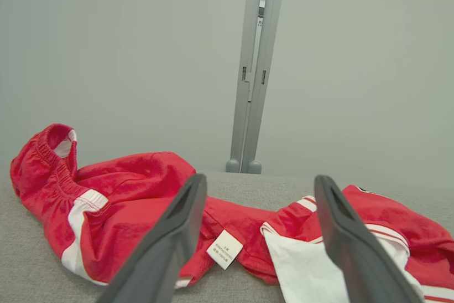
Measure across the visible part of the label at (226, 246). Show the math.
True size ≈ 2.9 cm
Endpoints: (215, 261), (234, 238)
Size in pixels = √((234 − 215)² + (261 − 238)²) = 30 px
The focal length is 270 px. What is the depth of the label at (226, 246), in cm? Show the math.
Distance = focal length × true size ÷ size in pixels = 270 × 2.9 ÷ 30 = 26.1 cm
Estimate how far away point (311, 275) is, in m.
0.24
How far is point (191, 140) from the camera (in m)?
0.76
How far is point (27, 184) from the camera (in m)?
0.30
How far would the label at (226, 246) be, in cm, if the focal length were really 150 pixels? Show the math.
Distance = focal length × true size ÷ size in pixels = 150 × 2.9 ÷ 30 = 14.5 cm
